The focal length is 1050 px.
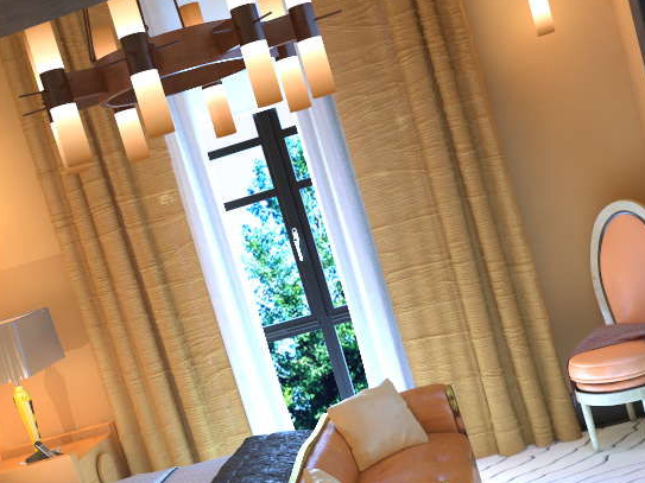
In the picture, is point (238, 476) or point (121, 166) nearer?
point (238, 476)

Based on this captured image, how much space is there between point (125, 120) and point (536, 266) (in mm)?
2459

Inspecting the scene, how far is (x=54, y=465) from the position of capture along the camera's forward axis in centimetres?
531

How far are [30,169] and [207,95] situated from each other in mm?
2023

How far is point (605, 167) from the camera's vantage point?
5515 millimetres

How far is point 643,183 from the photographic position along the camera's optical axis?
5.50 meters

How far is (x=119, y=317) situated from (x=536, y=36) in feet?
8.66

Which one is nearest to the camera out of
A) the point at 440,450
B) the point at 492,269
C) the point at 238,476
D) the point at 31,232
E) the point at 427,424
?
the point at 238,476

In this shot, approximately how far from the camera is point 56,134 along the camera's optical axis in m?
3.87

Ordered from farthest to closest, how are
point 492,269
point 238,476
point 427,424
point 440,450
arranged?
point 492,269 > point 427,424 > point 440,450 > point 238,476

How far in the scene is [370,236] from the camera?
18.5ft

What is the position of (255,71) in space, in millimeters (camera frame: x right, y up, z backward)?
(-213, 538, -3410)

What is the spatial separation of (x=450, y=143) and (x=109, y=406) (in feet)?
7.68

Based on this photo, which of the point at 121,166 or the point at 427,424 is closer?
the point at 427,424

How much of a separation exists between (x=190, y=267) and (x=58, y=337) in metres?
0.95

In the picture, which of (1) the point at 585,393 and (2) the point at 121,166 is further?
(2) the point at 121,166

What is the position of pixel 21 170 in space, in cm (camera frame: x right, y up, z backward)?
(-169, 40, -591)

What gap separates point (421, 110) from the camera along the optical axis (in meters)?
5.38

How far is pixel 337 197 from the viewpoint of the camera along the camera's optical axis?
554 centimetres

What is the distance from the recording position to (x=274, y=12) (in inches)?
160

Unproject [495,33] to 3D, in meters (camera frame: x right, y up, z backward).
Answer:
(0.88, 1.05, -5.52)

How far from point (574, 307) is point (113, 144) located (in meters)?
2.59

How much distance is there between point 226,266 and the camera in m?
5.73
